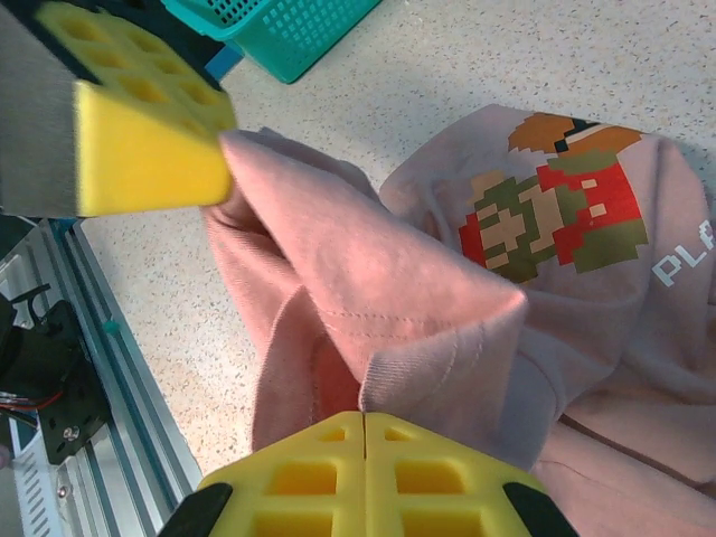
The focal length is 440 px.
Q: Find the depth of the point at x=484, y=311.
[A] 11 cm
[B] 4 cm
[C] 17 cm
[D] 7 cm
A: [A]
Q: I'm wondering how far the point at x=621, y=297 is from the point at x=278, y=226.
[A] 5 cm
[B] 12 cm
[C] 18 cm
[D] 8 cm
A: [C]
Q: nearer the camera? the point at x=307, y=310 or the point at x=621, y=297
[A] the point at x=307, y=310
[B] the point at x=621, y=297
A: [A]
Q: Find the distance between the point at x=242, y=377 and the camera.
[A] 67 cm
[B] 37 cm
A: [B]
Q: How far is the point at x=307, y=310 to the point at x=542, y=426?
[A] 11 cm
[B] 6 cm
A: [A]
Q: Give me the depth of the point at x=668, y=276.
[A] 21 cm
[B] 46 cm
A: [A]
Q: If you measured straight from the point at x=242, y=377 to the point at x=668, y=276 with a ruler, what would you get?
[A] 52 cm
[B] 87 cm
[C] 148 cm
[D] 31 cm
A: [D]
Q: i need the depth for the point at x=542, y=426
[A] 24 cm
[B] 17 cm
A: [B]
